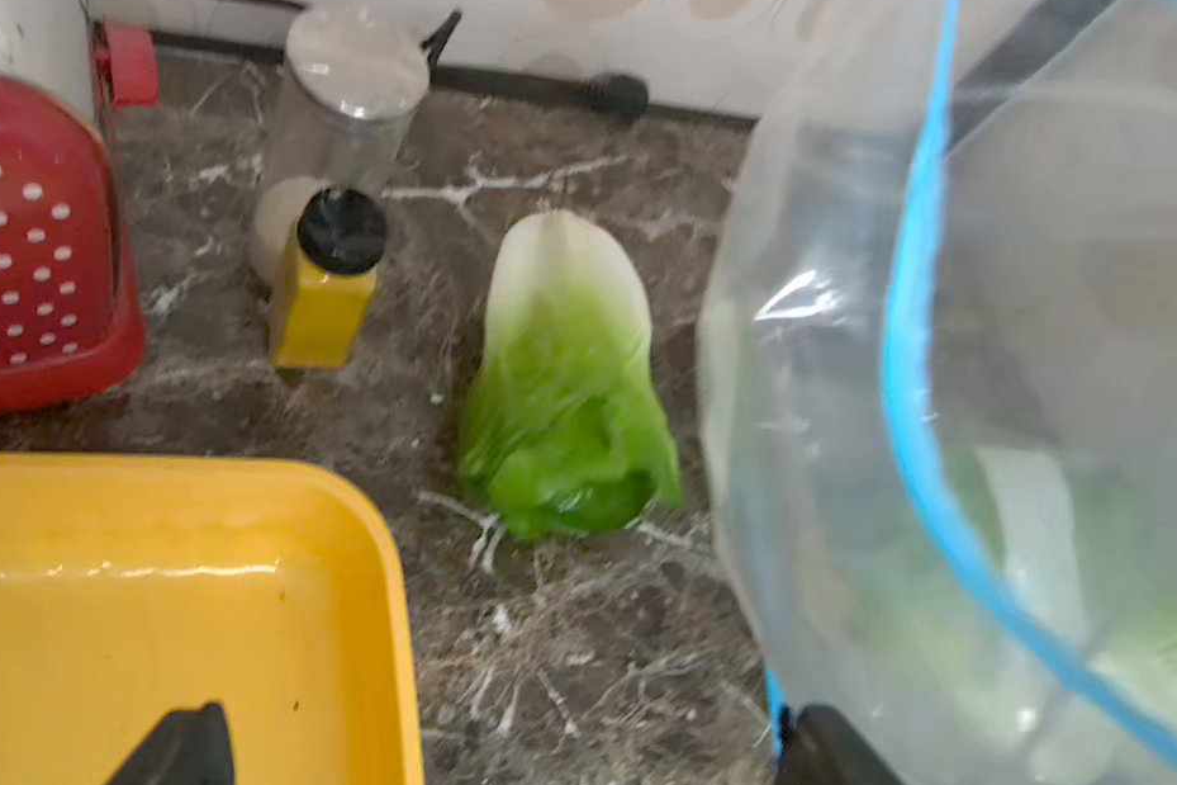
the small yellow bottle width across	1.9 inches
the cabbage at pixel (x=563, y=425) width estimate	3.9 inches
depth reading for the cabbage at pixel (x=563, y=425)	17.4 inches
